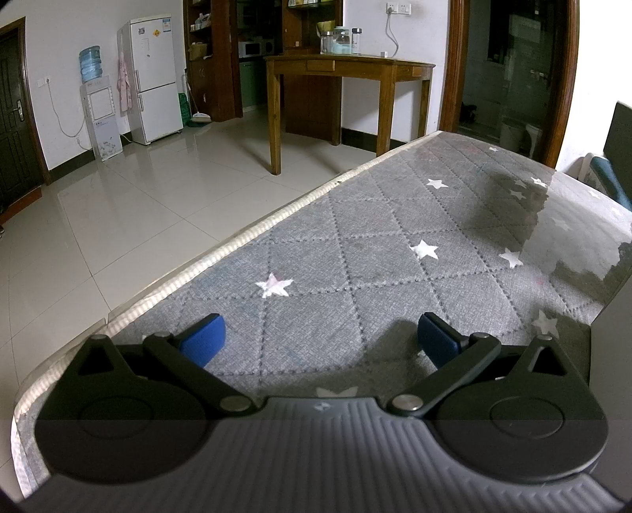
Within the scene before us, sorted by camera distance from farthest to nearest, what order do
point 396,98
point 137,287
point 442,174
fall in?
point 396,98 → point 137,287 → point 442,174

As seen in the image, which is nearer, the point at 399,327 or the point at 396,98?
the point at 399,327

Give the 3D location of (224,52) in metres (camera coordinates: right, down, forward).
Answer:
(-1.107, -2.196, 2.649)

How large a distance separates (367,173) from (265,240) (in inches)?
6.15

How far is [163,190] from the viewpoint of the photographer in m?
1.728

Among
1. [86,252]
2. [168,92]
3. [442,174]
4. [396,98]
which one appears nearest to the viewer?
[442,174]

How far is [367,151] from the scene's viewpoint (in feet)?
7.213

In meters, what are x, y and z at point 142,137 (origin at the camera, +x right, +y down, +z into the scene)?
(-1.920, -1.170, 2.558)

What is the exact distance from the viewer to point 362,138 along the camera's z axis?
221.3 centimetres

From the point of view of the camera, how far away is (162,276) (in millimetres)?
1046

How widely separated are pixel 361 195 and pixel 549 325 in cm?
19.7

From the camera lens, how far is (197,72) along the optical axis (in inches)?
114.94

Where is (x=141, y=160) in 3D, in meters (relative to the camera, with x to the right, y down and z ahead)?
(-1.659, -0.795, 2.245)

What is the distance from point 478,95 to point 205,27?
3.493 m

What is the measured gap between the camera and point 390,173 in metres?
0.318

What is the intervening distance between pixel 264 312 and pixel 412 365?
8.6 cm

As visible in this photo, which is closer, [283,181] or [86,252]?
[86,252]

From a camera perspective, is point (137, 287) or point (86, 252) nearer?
point (137, 287)

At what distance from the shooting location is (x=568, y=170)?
134.2 cm

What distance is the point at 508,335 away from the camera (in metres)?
0.145

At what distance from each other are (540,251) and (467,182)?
130 millimetres

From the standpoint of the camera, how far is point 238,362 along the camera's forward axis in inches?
5.40

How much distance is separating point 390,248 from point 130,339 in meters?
0.186
